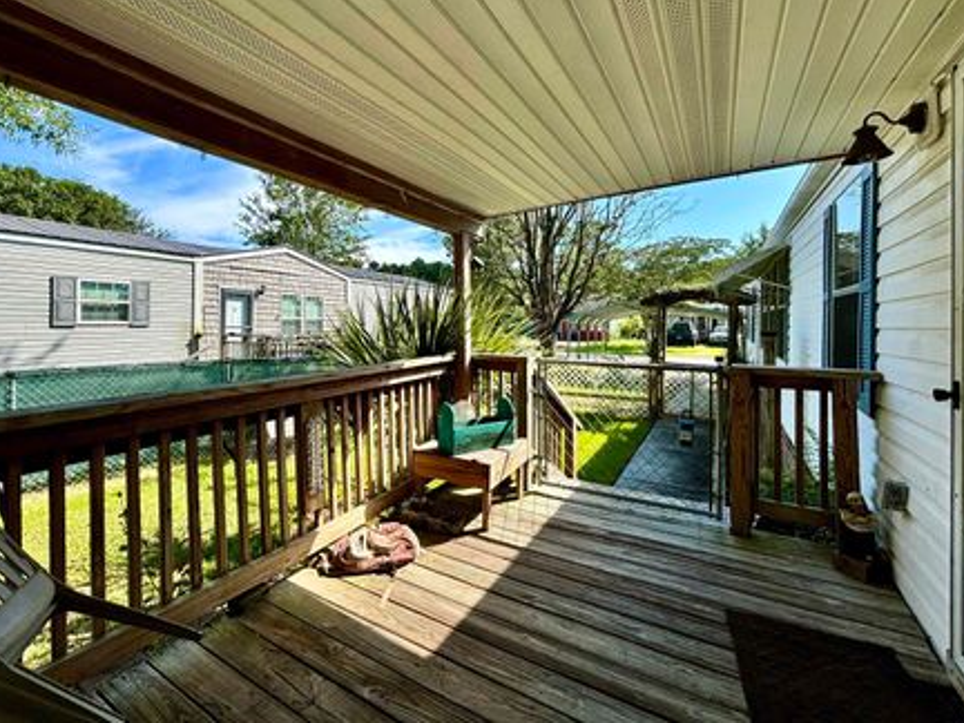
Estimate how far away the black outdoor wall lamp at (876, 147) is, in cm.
217.8
